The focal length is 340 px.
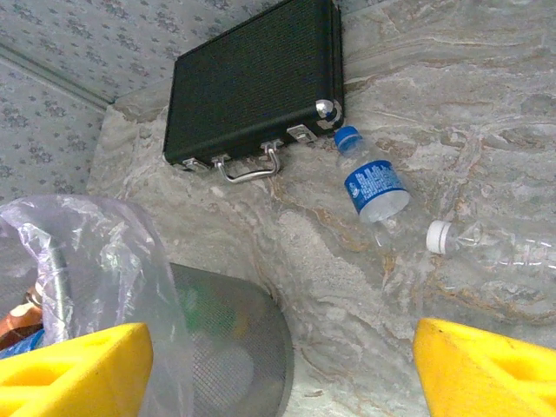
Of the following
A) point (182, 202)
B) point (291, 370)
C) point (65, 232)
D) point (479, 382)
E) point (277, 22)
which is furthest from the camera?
point (182, 202)

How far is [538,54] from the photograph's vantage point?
1.126ft

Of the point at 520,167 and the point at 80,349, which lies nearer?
the point at 80,349

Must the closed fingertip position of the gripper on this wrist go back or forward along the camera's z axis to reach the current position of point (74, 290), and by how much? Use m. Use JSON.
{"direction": "forward", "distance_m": 0.104}

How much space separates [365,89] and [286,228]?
0.213 metres

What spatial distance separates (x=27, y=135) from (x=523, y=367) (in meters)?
0.924

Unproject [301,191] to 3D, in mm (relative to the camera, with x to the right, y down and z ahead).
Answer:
(31, -23, 459)

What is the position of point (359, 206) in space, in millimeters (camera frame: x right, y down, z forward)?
(83, -3, 352)

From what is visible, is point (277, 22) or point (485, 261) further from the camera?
point (277, 22)

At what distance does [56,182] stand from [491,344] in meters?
0.916

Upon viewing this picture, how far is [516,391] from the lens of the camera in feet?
0.185

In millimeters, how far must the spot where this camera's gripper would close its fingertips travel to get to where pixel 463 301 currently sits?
295

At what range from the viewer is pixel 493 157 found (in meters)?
0.341

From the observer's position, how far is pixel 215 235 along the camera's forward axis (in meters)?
0.526

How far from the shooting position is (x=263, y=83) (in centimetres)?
45.9

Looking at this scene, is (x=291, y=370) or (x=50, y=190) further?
(x=50, y=190)

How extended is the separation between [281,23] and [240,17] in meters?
0.120

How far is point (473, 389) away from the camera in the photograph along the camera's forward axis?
0.219 feet

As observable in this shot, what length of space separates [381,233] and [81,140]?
78.1 cm

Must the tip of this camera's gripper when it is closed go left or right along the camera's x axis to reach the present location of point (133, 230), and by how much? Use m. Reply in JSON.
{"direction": "left", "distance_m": 0.108}

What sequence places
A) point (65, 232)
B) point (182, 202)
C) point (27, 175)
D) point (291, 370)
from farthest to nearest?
point (27, 175), point (182, 202), point (291, 370), point (65, 232)

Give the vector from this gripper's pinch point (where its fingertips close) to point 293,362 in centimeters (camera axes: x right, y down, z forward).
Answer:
(1.5, 14.6, 30.6)

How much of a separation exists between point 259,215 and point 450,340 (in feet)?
1.373

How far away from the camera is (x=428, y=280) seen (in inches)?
13.58

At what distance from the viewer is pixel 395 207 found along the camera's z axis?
1.176 feet

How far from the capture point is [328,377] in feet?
1.230

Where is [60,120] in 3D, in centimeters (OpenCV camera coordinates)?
(-51.8, -21.0, 79.6)
